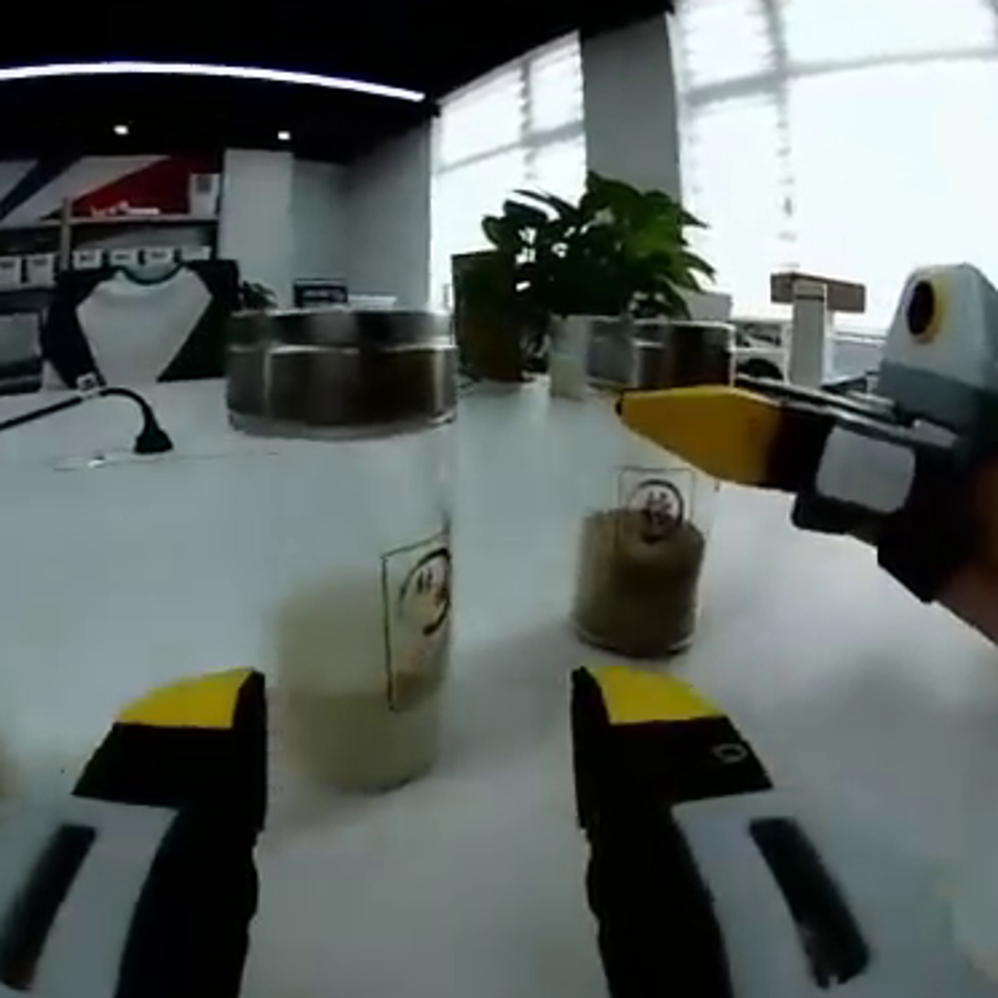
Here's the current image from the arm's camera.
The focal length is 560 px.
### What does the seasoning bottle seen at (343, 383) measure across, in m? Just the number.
0.040

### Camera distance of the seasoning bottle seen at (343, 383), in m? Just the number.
0.107

